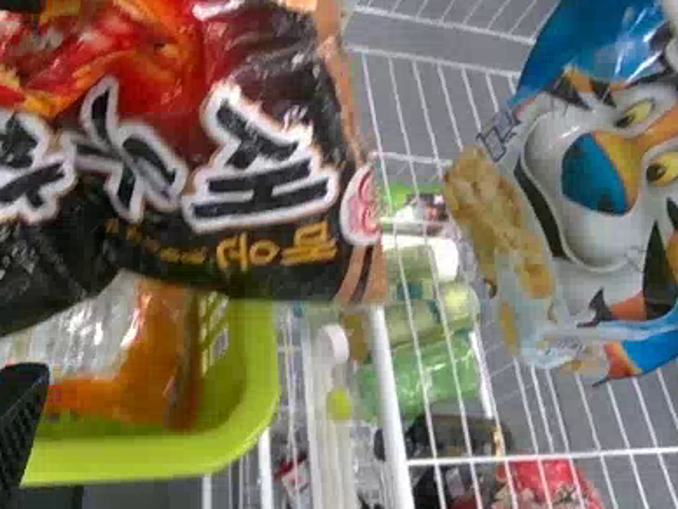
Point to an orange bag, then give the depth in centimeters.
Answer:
[130,382], 25.6 centimeters

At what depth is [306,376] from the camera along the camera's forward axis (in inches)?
28.80

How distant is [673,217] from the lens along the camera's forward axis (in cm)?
38.2

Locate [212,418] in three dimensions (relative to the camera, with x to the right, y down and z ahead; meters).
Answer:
(-0.044, 0.056, 0.242)

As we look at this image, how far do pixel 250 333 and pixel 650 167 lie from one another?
0.263 m

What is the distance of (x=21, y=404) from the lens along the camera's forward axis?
0.447 ft

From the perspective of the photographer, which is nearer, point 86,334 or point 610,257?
point 86,334

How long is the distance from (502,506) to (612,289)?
0.628 feet

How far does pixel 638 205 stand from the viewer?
396mm

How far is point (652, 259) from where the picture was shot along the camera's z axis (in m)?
0.392

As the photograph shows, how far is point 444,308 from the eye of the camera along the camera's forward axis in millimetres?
748

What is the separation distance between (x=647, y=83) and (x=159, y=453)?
13.25 inches

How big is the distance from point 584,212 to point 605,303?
55 mm

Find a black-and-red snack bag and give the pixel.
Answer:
(226,65)

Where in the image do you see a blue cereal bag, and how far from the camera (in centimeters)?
(645,181), 39.3 centimeters

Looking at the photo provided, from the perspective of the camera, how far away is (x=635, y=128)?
1.309 ft

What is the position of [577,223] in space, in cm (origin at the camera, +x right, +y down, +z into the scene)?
(14.5, -2.0, 42.2)

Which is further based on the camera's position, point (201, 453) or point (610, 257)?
point (610, 257)

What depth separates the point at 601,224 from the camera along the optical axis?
0.411m
